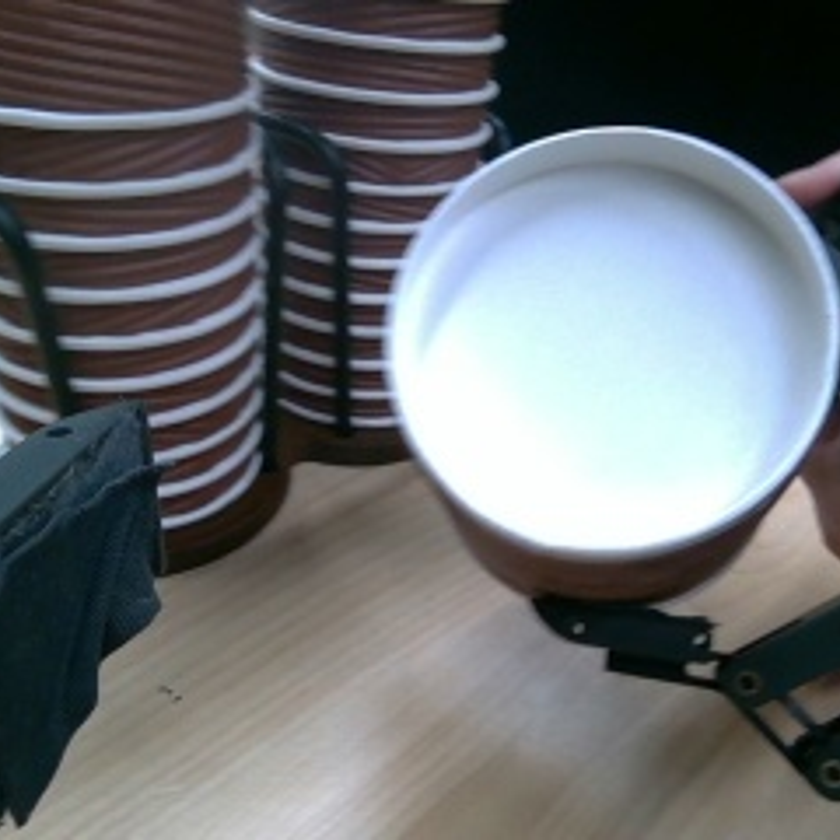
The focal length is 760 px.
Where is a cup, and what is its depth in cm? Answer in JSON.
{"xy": [614, 337], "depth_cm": 12.3}
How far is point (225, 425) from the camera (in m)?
0.247
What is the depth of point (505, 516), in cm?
11.2
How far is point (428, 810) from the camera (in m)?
0.195
